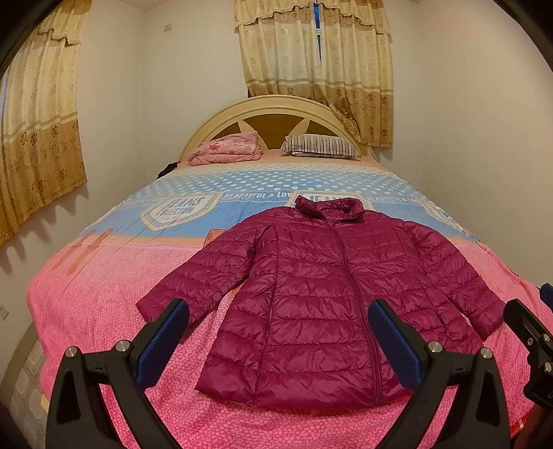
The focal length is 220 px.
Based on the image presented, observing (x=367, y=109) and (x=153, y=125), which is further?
(x=153, y=125)

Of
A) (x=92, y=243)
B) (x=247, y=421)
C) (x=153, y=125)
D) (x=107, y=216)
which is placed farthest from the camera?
(x=153, y=125)

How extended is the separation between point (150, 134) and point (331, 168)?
1970 mm

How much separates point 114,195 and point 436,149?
10.108 feet

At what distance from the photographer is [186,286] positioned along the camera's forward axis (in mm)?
384

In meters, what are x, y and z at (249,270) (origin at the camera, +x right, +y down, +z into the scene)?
(-0.056, 0.094, 0.432)

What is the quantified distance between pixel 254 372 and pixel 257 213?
47.6cm

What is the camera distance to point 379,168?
4.712 ft

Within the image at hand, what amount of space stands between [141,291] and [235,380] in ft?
0.953

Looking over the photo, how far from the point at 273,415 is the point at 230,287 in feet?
0.811

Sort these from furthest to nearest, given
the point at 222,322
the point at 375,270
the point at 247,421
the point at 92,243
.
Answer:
the point at 92,243 → the point at 375,270 → the point at 222,322 → the point at 247,421

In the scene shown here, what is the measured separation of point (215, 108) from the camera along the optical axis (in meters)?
1.824

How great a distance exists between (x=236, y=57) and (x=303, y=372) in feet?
7.549

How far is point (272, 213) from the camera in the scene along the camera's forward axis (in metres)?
0.641

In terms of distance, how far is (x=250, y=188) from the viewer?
0.961m

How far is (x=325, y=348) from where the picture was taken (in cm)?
26.4

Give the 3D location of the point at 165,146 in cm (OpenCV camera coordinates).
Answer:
(-118.5, -85.9, 199.7)

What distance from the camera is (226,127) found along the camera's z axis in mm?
1876

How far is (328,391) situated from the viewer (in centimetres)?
20.2

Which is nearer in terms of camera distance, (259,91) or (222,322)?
(222,322)

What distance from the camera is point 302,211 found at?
0.654 meters

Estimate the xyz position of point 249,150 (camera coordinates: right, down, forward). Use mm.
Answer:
(-202, -565, 1560)
